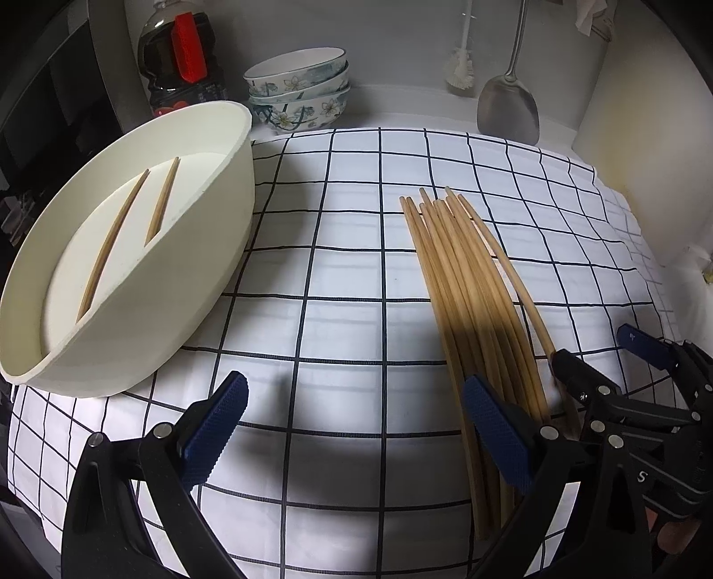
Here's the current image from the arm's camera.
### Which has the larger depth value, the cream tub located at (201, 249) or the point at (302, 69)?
the point at (302, 69)

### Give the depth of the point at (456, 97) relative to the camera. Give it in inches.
about 11.7 inches

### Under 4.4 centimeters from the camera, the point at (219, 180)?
nope

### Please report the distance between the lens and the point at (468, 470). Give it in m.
about 0.110 meters

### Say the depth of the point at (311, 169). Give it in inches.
about 9.0 inches

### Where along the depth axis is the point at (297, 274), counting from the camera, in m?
about 0.173 meters

